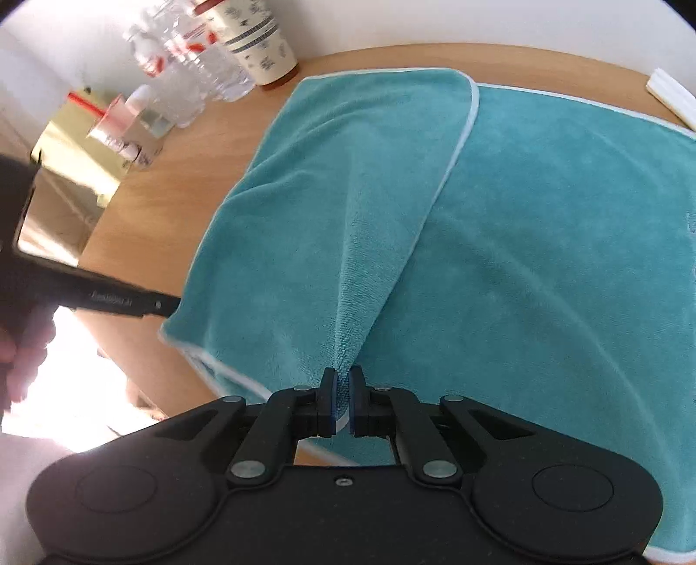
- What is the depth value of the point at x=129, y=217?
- It's roughly 16.5 in from the lens.
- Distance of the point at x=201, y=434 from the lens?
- The camera is 2.6 in from the point at x=201, y=434.
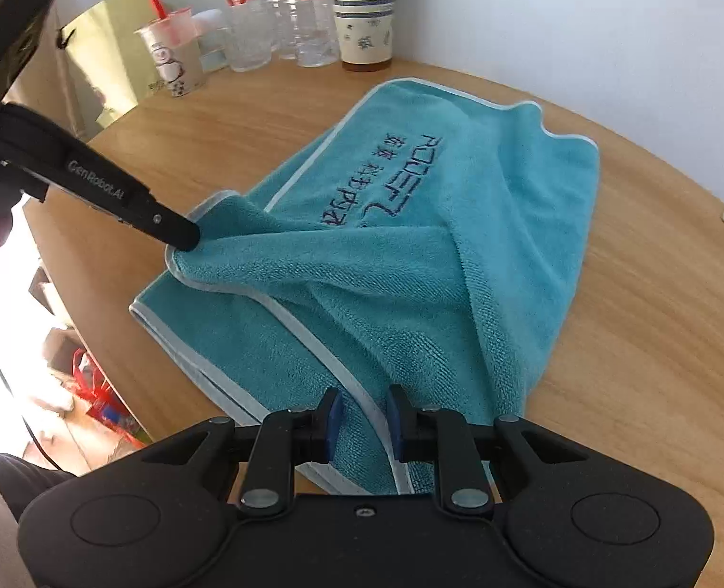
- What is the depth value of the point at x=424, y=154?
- It's roughly 11.4 in from the lens.
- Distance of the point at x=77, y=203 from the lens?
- The camera is 13.5 in from the point at x=77, y=203.
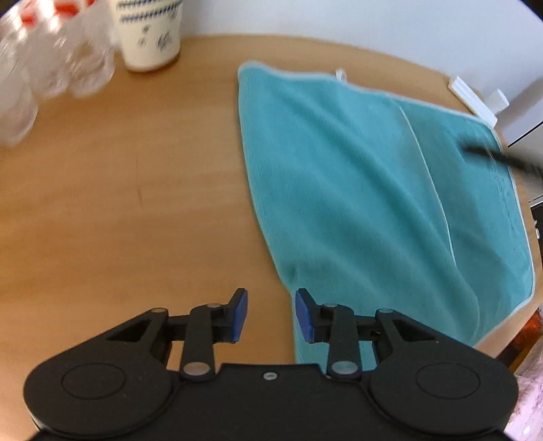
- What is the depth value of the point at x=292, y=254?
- It's roughly 7.8 in from the lens.
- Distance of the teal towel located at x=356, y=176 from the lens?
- The camera is 9.0 in from the teal towel located at x=356, y=176.
